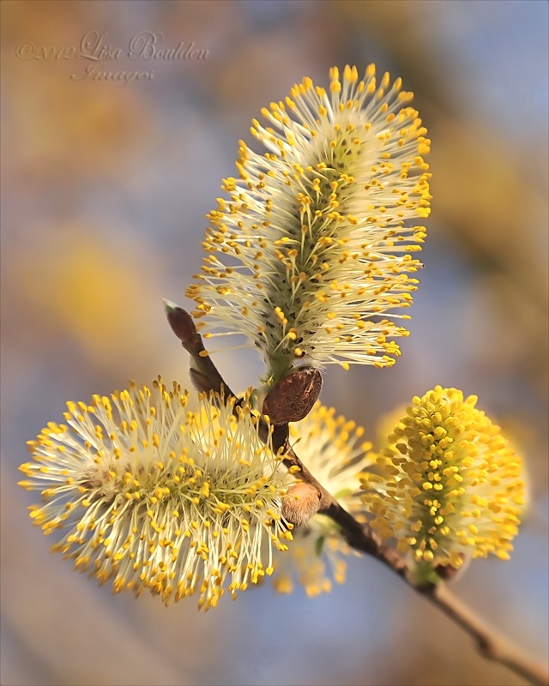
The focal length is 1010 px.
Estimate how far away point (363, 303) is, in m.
0.117
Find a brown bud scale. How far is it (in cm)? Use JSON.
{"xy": [293, 396], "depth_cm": 11.2}
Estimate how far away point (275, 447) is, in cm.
11.5
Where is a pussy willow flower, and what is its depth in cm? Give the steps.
Pixel: (321, 226)
Edges: (272, 376), (372, 64)
Apparent span = √((372 − 272)² + (376 − 64)²) = 328 px
Real span ≈ 3.7 cm
Depth = focal length × real span / apparent span = 1010 × 3.7 / 328 = 11.4 cm
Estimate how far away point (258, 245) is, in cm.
11.6
